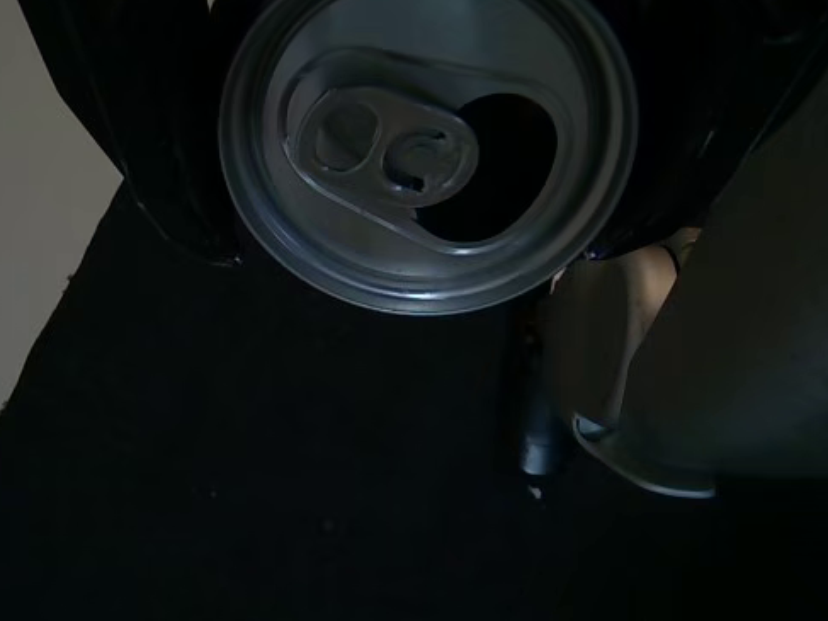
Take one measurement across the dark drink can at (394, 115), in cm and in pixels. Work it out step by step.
Physical size ≈ 4.8 cm
Edges: (222, 104), (635, 132)
Apparent size = sqrt((635 - 222)^2 + (132 - 104)^2) = 414 px
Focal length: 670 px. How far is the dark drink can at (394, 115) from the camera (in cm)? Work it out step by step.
Depth = focal length * physical size / apparent size = 670 * 4.8 / 414 = 7.8 cm
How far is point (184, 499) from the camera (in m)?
0.621
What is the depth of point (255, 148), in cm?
8.1
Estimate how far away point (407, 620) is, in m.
0.579
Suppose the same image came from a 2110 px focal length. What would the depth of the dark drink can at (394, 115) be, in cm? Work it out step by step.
Depth = focal length * physical size / apparent size = 2110 * 4.8 / 414 = 24.5 cm
